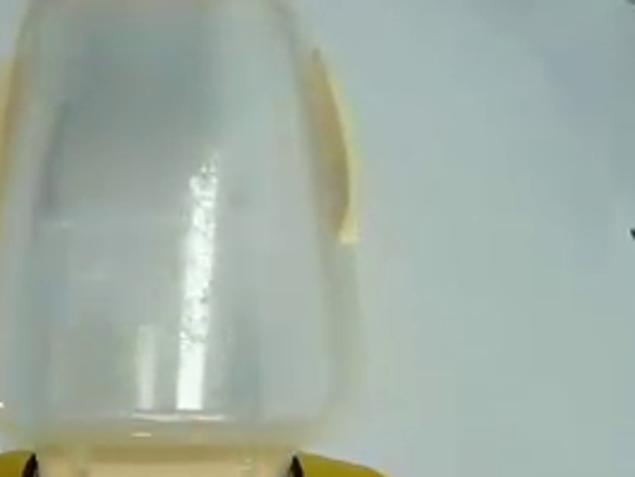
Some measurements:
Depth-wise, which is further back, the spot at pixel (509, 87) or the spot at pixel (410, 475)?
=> the spot at pixel (509, 87)
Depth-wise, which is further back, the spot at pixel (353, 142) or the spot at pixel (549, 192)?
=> the spot at pixel (549, 192)
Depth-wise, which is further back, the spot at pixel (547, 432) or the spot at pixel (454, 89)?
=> the spot at pixel (454, 89)
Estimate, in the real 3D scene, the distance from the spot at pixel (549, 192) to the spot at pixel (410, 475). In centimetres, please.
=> about 25.0 cm
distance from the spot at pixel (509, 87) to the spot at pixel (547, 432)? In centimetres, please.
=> about 29.0 cm
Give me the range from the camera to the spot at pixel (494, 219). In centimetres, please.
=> about 35.0 cm
